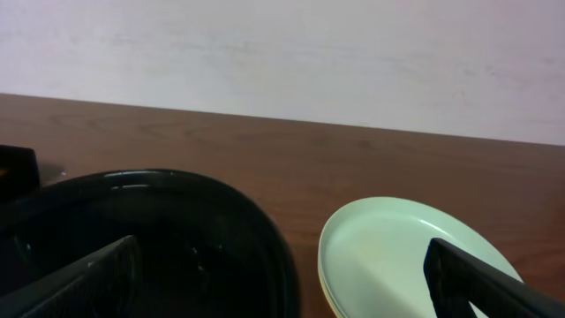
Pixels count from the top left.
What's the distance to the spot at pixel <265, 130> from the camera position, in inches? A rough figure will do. 23 in
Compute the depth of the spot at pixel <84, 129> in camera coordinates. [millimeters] 539 mm
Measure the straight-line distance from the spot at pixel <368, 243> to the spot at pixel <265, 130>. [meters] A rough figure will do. 0.32 m
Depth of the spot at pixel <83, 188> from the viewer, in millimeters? 361 mm
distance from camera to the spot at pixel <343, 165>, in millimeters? 474 mm
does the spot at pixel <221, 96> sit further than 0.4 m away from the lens yes
